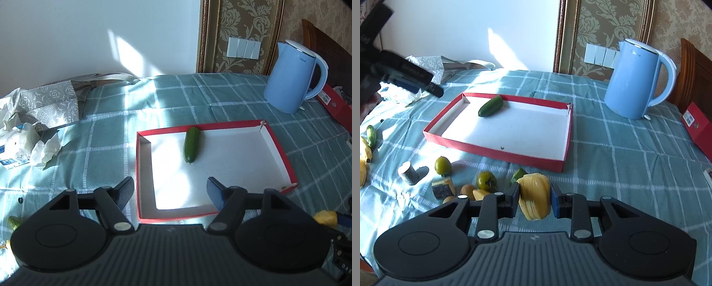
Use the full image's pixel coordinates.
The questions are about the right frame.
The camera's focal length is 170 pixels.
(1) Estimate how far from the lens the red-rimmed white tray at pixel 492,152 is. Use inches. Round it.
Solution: Approx. 12 inches
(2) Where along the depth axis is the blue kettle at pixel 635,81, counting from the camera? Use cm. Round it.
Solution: Approx. 38 centimeters
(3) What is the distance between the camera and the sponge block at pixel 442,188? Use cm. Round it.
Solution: Approx. 23 centimeters
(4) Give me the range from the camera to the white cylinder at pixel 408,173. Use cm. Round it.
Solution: Approx. 24 centimeters
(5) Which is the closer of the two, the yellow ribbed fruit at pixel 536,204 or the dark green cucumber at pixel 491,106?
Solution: The yellow ribbed fruit
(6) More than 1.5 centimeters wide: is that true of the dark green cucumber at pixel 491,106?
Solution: Yes
